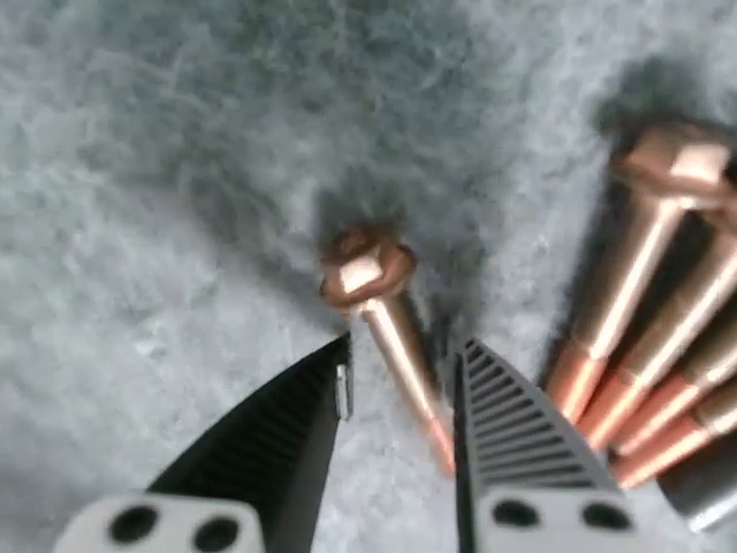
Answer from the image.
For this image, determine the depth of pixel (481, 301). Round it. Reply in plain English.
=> It's roughly 12 centimetres from the lens.
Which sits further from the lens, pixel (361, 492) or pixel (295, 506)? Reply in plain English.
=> Pixel (361, 492) is farther.
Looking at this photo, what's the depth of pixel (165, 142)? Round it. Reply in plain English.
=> 10 centimetres, roughly.
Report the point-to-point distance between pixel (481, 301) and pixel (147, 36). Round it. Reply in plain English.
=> I get 8 centimetres.
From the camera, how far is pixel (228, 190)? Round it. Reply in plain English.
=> Approximately 11 centimetres.
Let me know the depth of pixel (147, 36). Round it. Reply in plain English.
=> Looks like 9 centimetres.
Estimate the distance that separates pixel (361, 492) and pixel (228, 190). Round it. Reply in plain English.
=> Approximately 10 centimetres.
